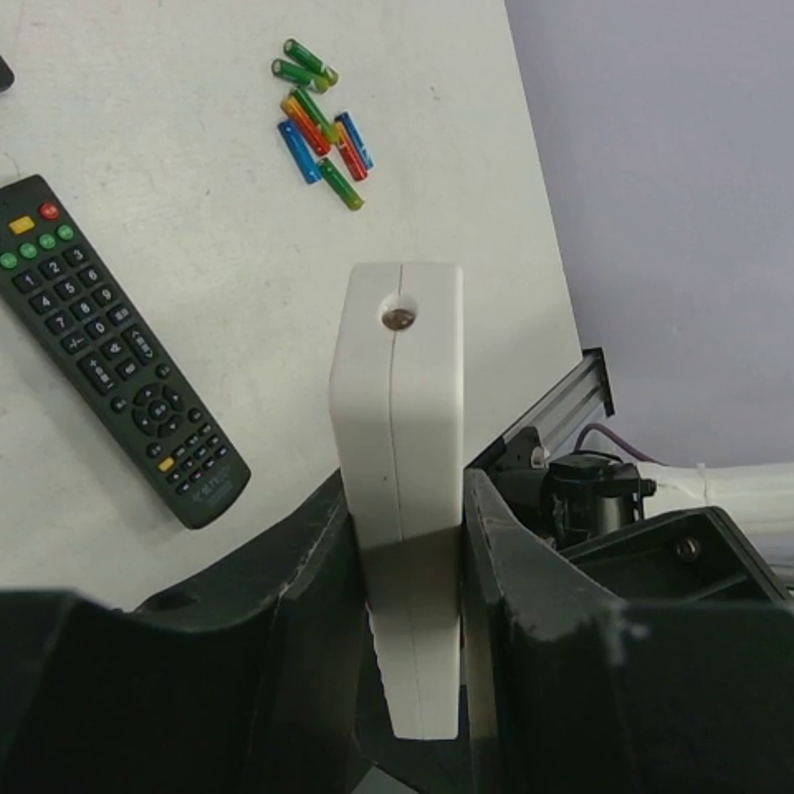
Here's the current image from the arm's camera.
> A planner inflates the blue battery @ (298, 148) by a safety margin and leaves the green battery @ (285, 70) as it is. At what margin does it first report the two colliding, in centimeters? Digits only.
3
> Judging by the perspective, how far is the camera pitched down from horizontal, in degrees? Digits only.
40
